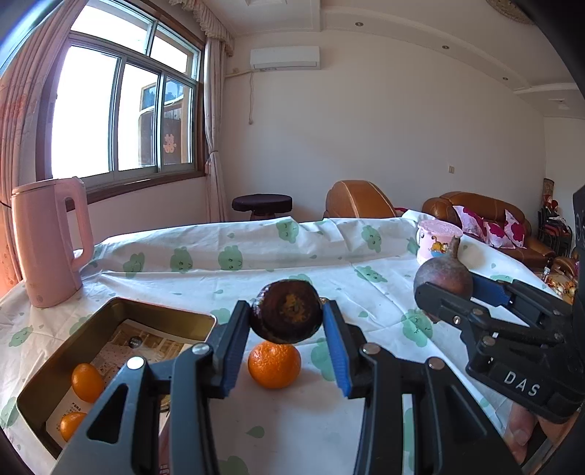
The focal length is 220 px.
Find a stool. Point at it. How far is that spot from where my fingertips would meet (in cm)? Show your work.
Where the fingertips would meet: pixel (285, 308), depth ~ 13.1 cm
Stool: pixel (263, 205), depth ~ 200.3 cm
Ahead = object depth - fingertip depth = 200.3 - 13.1 = 187.2 cm
Right of the fingertips ~ -21.2 cm
Down from the fingertips ~ -44.3 cm
Total distance = sqrt(ahead**2 + right**2 + down**2) = sqrt(187.2**2 + (-21.2)**2 + (-44.3)**2) = 193.5 cm
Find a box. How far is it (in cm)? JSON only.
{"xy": [110, 317], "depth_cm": 19.6}
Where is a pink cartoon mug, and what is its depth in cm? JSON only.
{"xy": [435, 235], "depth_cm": 35.3}
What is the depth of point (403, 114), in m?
1.98
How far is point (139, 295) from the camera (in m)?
0.28
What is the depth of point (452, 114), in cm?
183.6
